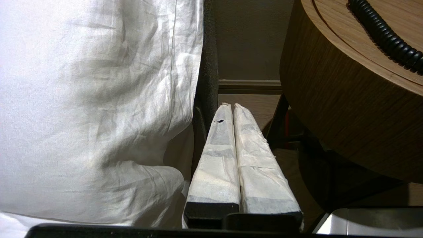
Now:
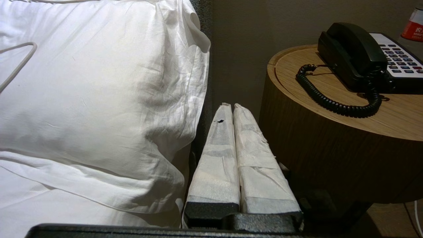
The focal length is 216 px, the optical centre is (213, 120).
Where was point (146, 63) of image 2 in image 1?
[85, 16]
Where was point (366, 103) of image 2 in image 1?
out of view
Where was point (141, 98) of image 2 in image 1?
[85, 94]
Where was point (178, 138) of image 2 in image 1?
[165, 134]
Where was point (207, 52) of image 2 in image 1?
out of view
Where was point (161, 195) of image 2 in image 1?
[150, 222]
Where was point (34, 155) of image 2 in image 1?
out of view
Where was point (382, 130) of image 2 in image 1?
out of view
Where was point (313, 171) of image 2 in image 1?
[357, 150]
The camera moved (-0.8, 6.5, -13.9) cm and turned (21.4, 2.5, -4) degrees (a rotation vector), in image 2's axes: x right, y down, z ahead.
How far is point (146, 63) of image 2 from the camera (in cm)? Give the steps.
Same point in image 1: (85, 16)
Lens distortion: small
Without the rotation = (85, 16) rotated by (-21.4, -2.5, 4) degrees = (91, 94)
Shift in x = 91 - 146 = -55 px
Pixels from centre = 91 - 213 = -122 px
Depth = (focal length · move right - pixels from centre · move ahead) / shift = (216 · (-0.8) - (-122) · (-13.9)) / (-55) = (-172.8 - 1695.8) / (-55) = -1868.6 / (-55) = 34.0 cm
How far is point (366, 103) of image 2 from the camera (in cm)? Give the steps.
Same point in image 1: out of view, so can't triangulate
Depth by eye ≈ 38.8 cm
